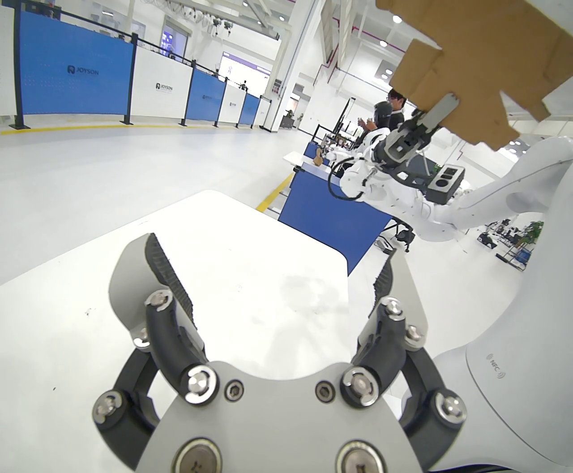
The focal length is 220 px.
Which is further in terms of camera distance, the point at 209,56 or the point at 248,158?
the point at 209,56

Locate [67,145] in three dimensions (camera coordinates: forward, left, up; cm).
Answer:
(197.5, 209.8, 95.5)

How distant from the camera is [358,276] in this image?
225.4 cm

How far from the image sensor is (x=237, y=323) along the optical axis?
0.412 m

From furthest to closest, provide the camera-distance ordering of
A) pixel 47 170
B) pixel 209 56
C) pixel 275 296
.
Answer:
pixel 209 56 > pixel 47 170 > pixel 275 296

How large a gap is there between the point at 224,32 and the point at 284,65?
83.01 inches

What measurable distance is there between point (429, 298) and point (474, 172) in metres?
5.193

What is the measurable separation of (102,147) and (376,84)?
22.706 feet

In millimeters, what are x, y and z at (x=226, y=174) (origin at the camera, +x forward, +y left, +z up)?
(3016, 738, 952)

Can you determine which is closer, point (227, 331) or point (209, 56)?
point (227, 331)

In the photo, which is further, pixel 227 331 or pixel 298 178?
pixel 298 178

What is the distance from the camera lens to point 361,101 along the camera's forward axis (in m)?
5.963

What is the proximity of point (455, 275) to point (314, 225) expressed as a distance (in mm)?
3572

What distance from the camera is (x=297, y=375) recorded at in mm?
375

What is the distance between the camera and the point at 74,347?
0.273 metres

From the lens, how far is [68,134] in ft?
7.107

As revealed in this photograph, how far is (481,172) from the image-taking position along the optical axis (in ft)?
17.634

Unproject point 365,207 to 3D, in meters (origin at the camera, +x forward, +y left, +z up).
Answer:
(1.250, -0.512, 0.201)

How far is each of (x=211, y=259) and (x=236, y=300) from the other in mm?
133

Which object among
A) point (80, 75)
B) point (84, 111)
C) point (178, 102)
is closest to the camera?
point (80, 75)

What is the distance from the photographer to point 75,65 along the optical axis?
6.894 ft

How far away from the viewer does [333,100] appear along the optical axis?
6.142 metres

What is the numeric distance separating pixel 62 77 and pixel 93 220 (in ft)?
6.792
